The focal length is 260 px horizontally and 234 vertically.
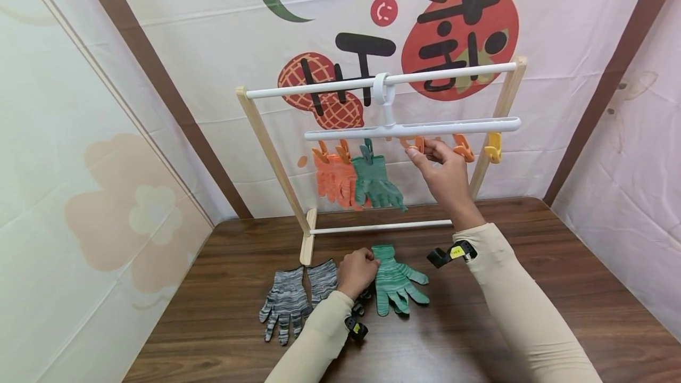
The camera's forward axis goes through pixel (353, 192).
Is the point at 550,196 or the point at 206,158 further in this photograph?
the point at 550,196

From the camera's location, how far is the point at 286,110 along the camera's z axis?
1.915ft

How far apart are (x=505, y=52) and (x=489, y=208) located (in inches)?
17.84

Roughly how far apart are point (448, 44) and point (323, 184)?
42.8cm

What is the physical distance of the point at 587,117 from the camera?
618 mm

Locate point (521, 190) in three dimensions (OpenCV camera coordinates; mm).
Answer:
(511, -6, 776)

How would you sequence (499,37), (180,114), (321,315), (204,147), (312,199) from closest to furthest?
(321,315) → (499,37) → (180,114) → (204,147) → (312,199)

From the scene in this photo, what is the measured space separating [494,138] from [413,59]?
0.274m

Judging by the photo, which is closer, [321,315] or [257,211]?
[321,315]

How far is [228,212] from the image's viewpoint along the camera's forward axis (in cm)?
80.0

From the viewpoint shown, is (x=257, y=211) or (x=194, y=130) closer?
(x=194, y=130)

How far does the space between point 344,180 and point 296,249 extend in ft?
0.907

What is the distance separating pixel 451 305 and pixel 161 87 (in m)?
0.793

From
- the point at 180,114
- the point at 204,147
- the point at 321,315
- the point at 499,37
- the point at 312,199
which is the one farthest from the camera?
the point at 312,199

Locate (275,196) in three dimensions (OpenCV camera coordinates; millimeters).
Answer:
(-233, 17, 759)

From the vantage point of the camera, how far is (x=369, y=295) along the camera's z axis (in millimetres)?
544

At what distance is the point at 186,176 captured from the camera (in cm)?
68.8

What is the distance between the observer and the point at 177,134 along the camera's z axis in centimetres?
62.5

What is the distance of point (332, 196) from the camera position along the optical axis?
0.664 m

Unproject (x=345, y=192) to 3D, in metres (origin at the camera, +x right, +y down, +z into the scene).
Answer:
(-0.018, 0.003, 0.595)

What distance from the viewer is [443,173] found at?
0.368m

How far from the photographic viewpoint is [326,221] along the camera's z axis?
77.0cm

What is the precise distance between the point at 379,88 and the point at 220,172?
0.519 m
